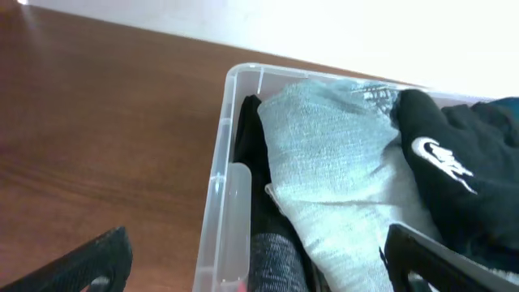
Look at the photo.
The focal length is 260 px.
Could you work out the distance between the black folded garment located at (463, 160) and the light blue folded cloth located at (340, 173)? ~3.2 in.
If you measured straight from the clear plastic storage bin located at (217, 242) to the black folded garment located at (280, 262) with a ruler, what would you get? ~2.0 in.
